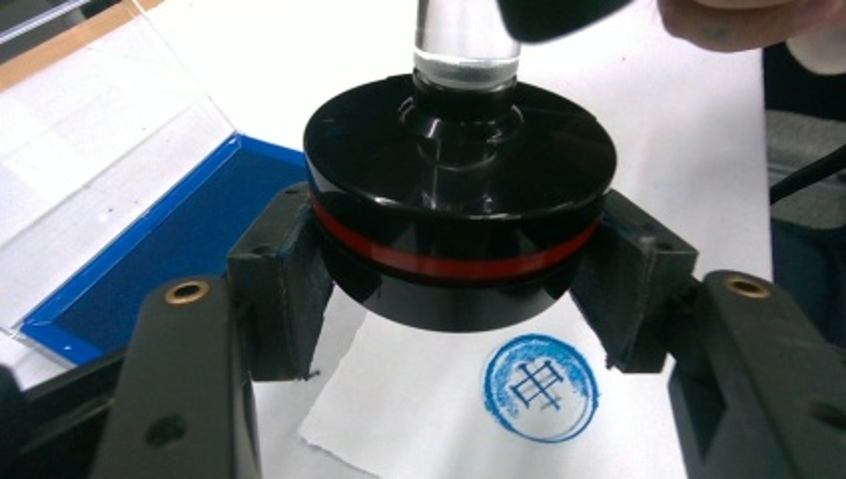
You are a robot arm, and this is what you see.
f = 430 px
[request] Jaw opening for the stamp?
[reply] Somewhere near 40 millimeters.
[request] From this vantage point, how far off is the stamp?
[reply] I'd estimate 157 millimeters.
